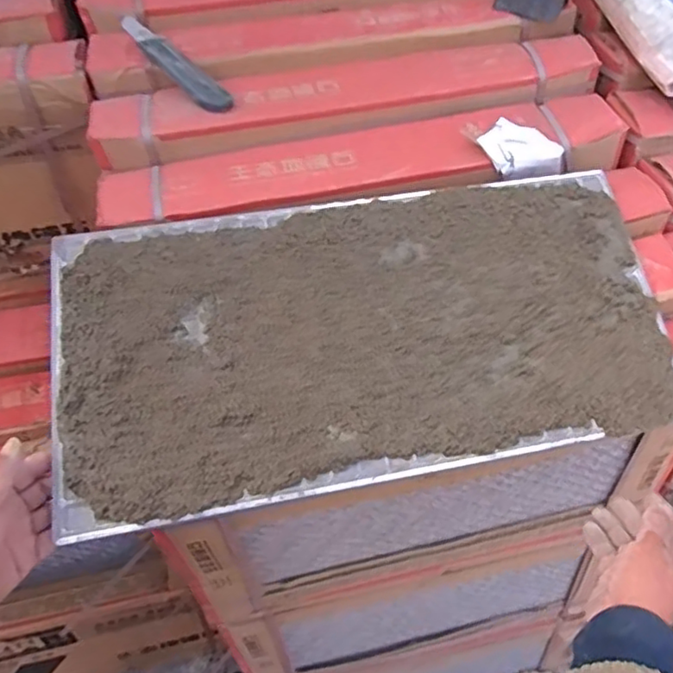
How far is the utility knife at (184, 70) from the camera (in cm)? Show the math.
Edges: (124, 16), (227, 111)
Real size parallel to the image plane ≈ 16.0 cm
Size in pixels = sqrt((227 - 124)^2 + (111 - 16)^2) = 140 px
Focal length ≈ 610 px
Distance from the camera = focal length * real size / size in pixels = 610 * 16.0 / 140 = 69.7 cm
